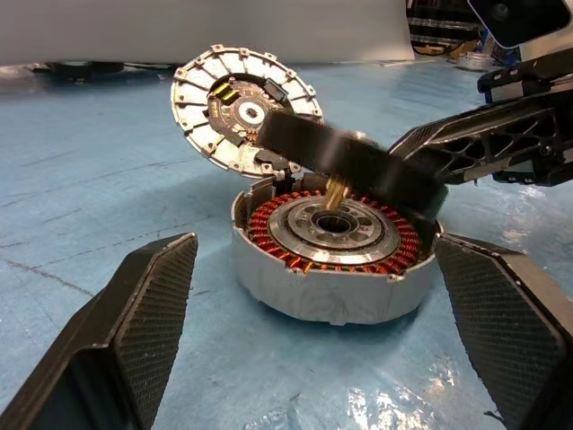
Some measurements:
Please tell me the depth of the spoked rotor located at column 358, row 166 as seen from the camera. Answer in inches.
5.1 inches
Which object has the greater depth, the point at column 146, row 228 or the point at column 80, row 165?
The point at column 80, row 165
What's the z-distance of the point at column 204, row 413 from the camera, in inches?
4.2 inches
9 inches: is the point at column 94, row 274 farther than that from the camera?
No
